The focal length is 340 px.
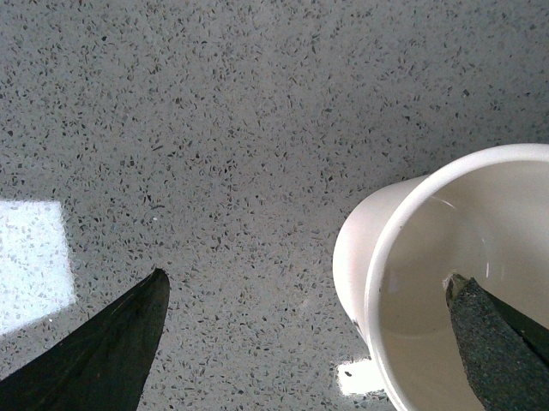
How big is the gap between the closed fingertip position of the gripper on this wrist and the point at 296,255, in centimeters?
7.8

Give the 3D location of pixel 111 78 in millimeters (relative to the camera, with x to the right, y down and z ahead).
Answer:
(-87, -71, 181)

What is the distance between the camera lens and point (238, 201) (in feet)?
0.589

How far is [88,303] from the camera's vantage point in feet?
0.590

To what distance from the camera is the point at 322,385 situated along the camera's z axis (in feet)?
0.586

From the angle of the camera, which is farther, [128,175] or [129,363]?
[128,175]

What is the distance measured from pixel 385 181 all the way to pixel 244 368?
0.124 metres

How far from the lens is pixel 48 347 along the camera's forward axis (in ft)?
0.591

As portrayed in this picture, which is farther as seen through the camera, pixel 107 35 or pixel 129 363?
pixel 107 35

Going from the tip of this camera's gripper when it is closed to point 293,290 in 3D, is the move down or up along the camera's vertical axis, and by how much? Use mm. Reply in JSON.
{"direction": "down", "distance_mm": 21}

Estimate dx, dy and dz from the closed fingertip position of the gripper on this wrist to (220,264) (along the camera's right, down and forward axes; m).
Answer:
(-0.037, 0.007, 0.078)

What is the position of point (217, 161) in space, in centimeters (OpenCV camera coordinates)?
(-3.0, -2.6, 18.0)

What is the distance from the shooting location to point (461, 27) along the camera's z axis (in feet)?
0.595

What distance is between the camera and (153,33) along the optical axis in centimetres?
18.2

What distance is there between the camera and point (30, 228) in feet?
0.591

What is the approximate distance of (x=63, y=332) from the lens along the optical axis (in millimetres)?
180

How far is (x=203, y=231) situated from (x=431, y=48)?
0.510 feet

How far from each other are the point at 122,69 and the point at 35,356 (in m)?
0.160

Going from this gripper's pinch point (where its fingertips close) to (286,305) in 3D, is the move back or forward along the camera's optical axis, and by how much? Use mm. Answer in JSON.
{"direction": "forward", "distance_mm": 77}

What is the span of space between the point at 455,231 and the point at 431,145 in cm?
4.7

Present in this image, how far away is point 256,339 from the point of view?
7.04 inches

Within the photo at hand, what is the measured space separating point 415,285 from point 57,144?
7.95 inches

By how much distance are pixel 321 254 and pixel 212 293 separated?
0.060 m

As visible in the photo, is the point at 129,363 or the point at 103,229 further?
the point at 103,229

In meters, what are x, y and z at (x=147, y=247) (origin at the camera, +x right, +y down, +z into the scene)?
(-0.066, 0.019, 0.179)
